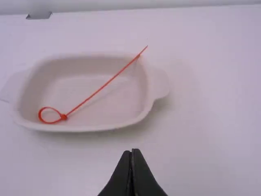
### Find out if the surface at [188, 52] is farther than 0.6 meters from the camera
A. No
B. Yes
A

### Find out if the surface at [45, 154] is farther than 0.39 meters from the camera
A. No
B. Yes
A

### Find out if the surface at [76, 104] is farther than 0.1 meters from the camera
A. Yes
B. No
A

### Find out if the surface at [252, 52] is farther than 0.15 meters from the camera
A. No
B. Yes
B

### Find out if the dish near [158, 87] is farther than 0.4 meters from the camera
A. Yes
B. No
B

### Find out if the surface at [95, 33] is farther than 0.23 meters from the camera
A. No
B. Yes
B

